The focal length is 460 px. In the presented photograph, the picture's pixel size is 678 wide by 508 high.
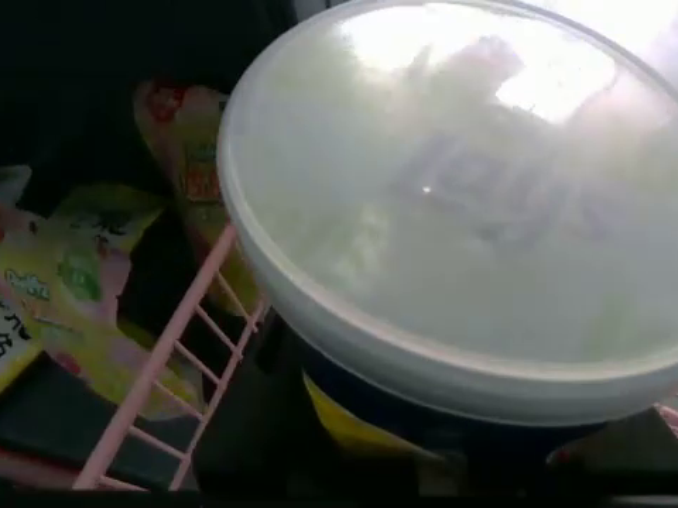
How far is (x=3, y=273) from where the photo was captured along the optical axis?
1.133ft

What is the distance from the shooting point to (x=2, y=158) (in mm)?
614

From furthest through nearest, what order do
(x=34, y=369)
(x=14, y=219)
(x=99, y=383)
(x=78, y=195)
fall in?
(x=78, y=195) → (x=34, y=369) → (x=99, y=383) → (x=14, y=219)

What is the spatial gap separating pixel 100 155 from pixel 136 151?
61 millimetres

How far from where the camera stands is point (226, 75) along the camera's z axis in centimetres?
35.7

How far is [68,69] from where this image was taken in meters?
0.416

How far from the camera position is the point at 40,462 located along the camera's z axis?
0.424 m

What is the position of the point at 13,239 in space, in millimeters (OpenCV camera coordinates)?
(-216, -10, 330)

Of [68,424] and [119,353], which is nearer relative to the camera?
[119,353]

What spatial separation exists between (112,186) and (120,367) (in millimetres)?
311

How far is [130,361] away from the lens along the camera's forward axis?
32.9cm

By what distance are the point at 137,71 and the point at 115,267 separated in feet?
0.613

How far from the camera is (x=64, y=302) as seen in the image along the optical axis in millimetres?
309

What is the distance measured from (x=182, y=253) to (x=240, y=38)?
0.261 meters

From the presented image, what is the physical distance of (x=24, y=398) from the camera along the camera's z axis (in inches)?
18.00

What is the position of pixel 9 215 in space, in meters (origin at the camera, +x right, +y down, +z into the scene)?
(-0.217, -0.026, 0.327)

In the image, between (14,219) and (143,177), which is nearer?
(14,219)

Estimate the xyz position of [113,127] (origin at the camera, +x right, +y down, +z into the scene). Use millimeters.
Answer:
(-216, -122, 470)

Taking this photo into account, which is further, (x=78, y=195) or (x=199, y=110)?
(x=78, y=195)

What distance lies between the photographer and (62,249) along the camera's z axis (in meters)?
0.302

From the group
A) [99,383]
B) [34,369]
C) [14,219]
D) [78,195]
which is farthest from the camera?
[78,195]

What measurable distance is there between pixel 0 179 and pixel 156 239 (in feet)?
0.773
